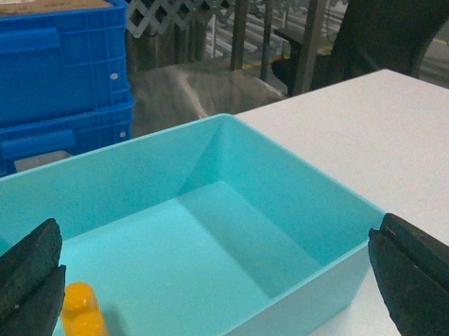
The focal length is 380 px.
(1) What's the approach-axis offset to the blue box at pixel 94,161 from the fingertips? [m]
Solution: ~0.264 m
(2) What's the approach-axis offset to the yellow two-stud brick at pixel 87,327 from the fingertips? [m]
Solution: ~0.093 m
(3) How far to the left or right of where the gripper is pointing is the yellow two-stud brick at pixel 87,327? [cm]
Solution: left 8.1 cm
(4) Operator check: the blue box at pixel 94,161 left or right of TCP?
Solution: left
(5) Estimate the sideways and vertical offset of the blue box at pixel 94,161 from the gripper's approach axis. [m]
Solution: left 0.106 m, then down 0.159 m
